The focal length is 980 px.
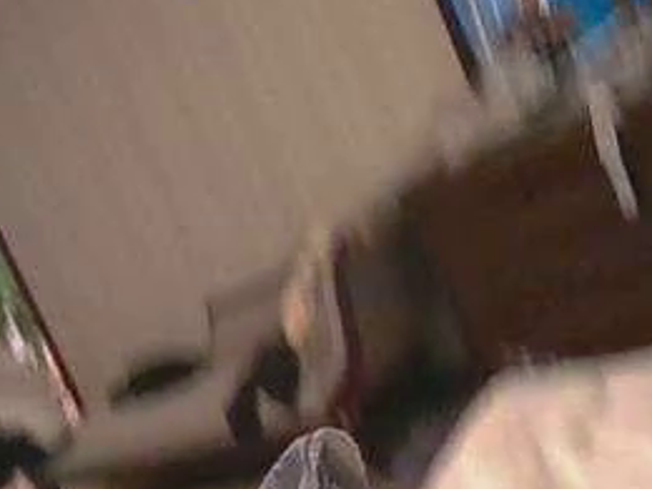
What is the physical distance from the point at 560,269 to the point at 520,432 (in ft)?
5.444

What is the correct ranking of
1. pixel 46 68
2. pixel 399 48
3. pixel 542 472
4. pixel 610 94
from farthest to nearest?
pixel 46 68 → pixel 399 48 → pixel 610 94 → pixel 542 472

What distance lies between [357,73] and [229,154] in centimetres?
66.6

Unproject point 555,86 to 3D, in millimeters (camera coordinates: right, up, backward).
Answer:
(702, 483, -3111)

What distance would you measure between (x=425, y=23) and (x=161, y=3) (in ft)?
3.660

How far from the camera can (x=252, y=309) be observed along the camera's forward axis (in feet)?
13.684

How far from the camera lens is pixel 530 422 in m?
1.613

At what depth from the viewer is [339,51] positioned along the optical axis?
3.806 m

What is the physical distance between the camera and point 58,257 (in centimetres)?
464.0

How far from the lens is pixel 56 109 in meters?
4.401

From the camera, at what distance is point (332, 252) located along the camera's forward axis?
3.190 metres

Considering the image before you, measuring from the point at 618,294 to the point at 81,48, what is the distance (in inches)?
97.75

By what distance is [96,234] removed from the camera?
4.514m

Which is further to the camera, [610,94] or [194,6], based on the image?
[194,6]

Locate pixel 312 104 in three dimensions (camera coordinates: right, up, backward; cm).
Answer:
(-6.0, 54.8, -391.4)

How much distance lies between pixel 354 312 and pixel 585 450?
1808 millimetres

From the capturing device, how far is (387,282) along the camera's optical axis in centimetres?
346.7

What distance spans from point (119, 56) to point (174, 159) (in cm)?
49.1

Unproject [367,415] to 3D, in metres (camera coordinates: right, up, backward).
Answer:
(0.141, -0.598, -3.413)

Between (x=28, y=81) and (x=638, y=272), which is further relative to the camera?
(x=28, y=81)

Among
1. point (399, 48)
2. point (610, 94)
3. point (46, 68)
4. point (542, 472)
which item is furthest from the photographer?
point (46, 68)

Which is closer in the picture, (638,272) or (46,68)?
(638,272)

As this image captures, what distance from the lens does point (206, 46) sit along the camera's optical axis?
4.025 metres
